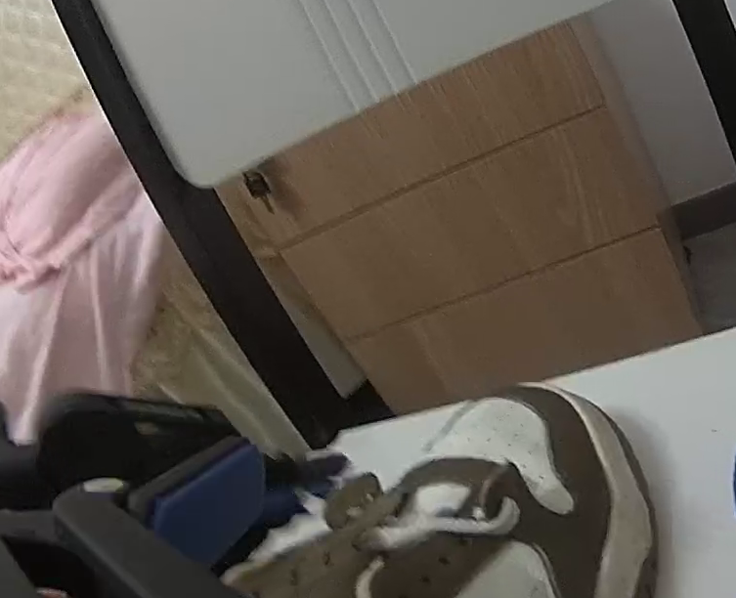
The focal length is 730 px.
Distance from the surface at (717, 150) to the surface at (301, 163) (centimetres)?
Roughly 72.2 cm in a straight line.
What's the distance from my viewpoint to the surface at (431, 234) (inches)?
Estimated at 30.9 in.
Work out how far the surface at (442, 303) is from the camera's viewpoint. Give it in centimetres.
Roughly 83.0 cm from the viewpoint.
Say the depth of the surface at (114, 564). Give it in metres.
0.072 m, roughly.
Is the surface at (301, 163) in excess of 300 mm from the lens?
Yes
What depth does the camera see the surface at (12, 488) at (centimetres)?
The camera is 26.6 cm from the surface at (12, 488).
